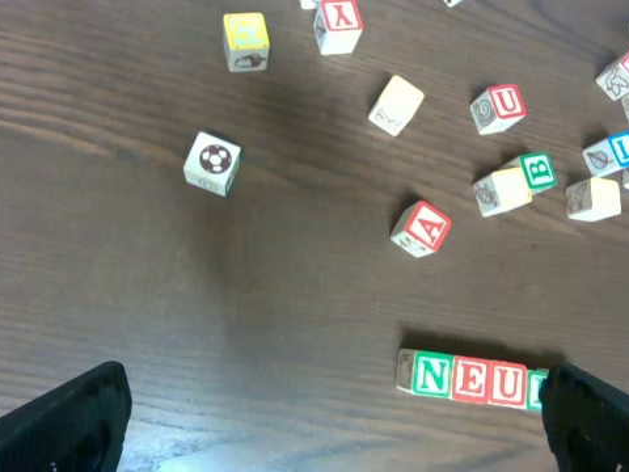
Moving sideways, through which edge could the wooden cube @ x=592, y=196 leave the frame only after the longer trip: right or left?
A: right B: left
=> B
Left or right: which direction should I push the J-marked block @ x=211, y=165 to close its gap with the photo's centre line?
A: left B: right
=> B
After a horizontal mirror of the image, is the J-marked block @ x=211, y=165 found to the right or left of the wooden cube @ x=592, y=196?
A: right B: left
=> A
